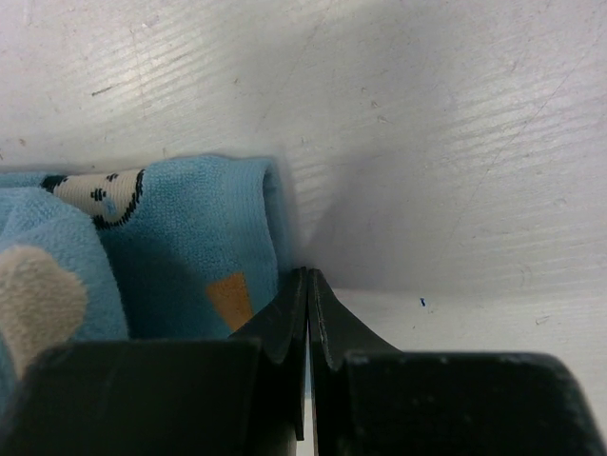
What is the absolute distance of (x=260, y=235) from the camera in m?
0.128

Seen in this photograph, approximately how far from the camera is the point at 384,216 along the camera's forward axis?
0.130m

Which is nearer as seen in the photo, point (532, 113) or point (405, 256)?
point (532, 113)

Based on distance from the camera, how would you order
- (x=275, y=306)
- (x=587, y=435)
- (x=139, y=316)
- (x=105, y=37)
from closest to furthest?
1. (x=587, y=435)
2. (x=275, y=306)
3. (x=105, y=37)
4. (x=139, y=316)

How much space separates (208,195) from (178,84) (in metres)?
0.038

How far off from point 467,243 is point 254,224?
7.3cm

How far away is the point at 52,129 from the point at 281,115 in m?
0.093

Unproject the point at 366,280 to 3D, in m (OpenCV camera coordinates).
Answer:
(0.025, 0.020, 0.145)

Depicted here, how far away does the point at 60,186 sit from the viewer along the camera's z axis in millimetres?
140

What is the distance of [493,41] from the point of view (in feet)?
0.324

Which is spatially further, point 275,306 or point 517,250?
point 517,250

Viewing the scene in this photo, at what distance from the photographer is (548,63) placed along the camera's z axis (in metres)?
0.098

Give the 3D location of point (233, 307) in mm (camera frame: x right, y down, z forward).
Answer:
(-26, 30, 142)

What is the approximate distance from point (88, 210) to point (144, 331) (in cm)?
5.3

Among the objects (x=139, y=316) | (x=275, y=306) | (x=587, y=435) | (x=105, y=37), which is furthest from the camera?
(x=139, y=316)

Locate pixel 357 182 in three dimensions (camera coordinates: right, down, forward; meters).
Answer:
(0.018, -0.015, 0.127)

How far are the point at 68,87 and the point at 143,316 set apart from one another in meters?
0.090

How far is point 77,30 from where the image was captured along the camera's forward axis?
125 mm

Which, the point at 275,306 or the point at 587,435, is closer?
the point at 587,435

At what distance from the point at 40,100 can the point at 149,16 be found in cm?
5.9

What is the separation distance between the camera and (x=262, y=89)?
12.0cm

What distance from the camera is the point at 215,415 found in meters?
0.030

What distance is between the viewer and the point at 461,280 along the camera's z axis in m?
0.135
